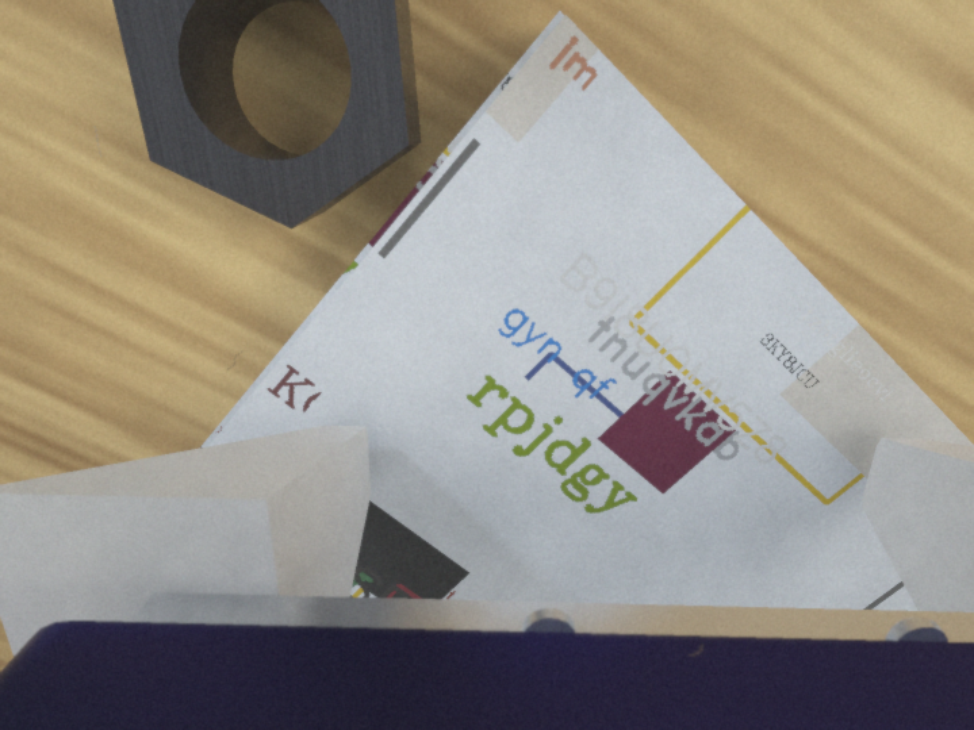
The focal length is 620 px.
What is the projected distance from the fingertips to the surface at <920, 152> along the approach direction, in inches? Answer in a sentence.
The axial distance from the jaws to the surface at <920, 152> is 0.9 inches.
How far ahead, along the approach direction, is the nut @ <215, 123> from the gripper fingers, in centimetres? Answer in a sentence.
The approach depth from the fingertips to the nut @ <215, 123> is about 0.5 centimetres.
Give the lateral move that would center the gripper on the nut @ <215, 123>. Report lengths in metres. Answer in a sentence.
Measured left/right from the fingertips, the nut @ <215, 123> sits 0.065 metres left.
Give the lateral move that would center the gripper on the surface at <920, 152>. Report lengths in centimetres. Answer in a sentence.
Lining my fingers up with the surface at <920, 152> takes a sideways move of 5.4 centimetres right.
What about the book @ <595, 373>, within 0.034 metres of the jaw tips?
yes
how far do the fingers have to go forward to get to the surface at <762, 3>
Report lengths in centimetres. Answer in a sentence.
The axial distance from the jaws to the surface at <762, 3> is 2.3 centimetres.
